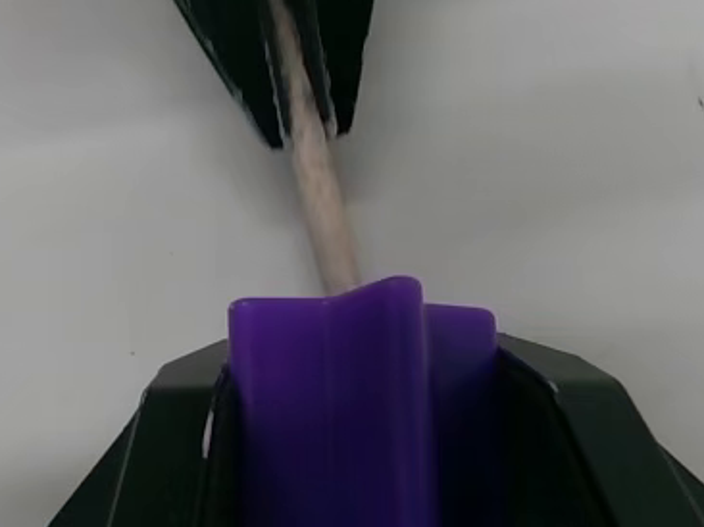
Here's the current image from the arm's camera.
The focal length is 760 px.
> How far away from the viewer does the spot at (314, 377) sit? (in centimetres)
8.1 centimetres
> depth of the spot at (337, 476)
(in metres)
0.077 metres
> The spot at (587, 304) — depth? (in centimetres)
10.8 centimetres
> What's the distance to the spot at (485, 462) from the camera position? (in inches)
3.2 inches
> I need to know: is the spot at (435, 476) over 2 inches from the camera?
yes
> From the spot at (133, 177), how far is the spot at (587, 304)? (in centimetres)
6.8 centimetres
